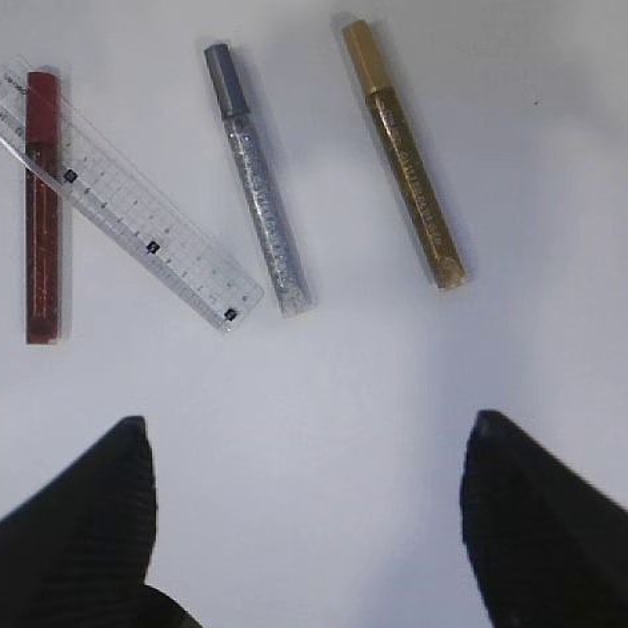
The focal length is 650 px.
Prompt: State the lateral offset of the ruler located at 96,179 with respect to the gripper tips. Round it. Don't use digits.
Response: Four inches to the left

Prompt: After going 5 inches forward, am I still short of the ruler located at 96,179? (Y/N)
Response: Y

